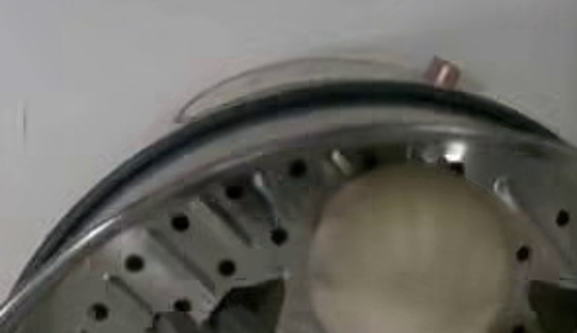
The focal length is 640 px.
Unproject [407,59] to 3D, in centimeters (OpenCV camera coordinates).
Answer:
(7.3, -6.5, 38.1)

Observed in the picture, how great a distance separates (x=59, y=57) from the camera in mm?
369

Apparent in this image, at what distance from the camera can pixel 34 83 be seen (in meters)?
0.372

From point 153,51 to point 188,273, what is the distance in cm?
15.4

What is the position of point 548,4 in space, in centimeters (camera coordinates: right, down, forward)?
(16.3, -10.1, 37.9)

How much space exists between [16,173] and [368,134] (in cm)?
26.4

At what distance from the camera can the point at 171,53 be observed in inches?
14.69

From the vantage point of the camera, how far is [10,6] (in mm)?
361

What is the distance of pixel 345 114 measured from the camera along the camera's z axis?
0.195 meters

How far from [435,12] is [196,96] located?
15.0 cm

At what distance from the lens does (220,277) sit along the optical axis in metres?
0.273

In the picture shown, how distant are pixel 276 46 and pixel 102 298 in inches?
7.15

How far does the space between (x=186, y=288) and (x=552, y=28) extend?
272 mm

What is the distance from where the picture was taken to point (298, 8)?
371 mm

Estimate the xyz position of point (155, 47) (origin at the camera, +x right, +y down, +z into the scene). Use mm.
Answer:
(-73, -67, 372)

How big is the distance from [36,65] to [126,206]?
179mm

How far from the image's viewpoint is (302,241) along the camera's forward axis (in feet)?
0.880

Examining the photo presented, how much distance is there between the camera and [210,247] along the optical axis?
262mm
